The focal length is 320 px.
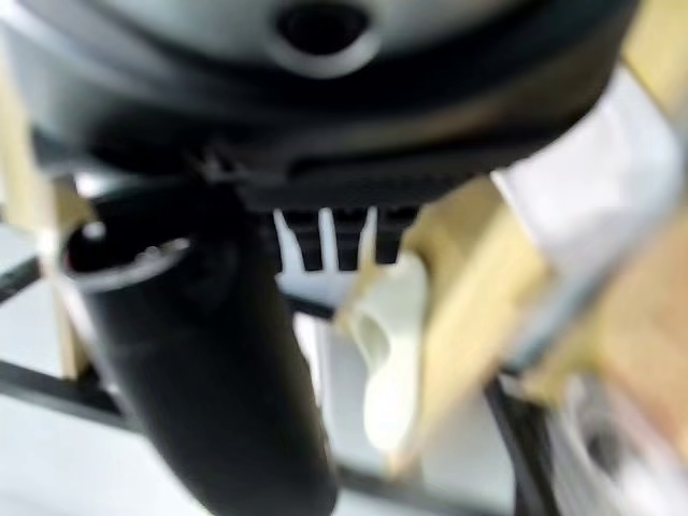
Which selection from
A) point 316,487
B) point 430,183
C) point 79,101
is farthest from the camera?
point 316,487

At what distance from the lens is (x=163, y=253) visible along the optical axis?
60mm

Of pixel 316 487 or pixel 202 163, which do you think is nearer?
pixel 202 163

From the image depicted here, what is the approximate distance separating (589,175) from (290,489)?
239 mm

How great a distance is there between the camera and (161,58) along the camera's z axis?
1.55 inches

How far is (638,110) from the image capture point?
0.18m

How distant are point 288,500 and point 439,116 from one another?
108mm

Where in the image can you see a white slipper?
[387,356]

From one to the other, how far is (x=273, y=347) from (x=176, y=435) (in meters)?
0.03

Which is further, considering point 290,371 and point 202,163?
point 290,371

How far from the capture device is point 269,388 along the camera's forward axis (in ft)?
0.25

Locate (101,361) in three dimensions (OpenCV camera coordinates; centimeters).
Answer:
(-4.8, 1.8, 6.5)

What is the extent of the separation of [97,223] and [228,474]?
68 mm

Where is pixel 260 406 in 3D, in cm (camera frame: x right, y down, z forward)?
(-1.9, 3.2, 7.6)

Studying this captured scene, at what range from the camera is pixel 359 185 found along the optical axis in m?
0.06

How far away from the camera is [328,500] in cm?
10.9

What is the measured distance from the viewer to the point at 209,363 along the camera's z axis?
65 mm

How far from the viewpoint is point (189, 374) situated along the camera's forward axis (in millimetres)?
65
